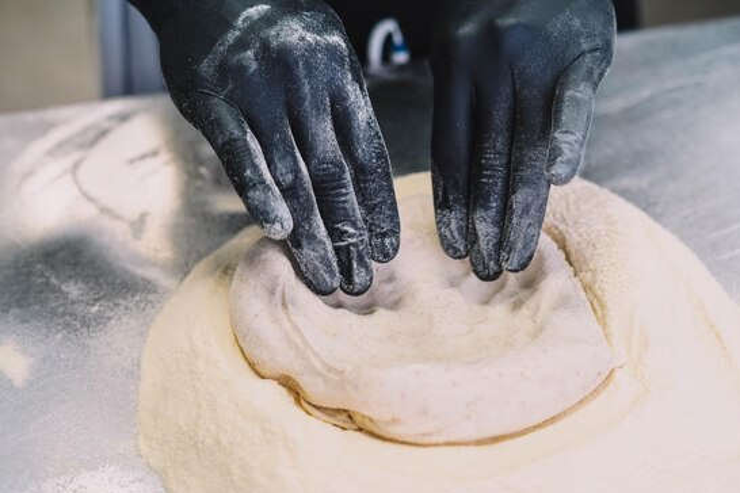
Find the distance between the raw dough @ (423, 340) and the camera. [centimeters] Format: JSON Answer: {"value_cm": 64.4}
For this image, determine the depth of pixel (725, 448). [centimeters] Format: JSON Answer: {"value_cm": 61.3}
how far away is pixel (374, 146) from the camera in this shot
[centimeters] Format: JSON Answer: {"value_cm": 66.9}
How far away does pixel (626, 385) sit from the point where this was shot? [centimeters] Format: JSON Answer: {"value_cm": 62.6}
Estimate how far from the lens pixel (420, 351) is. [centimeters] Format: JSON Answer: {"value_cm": 63.8}
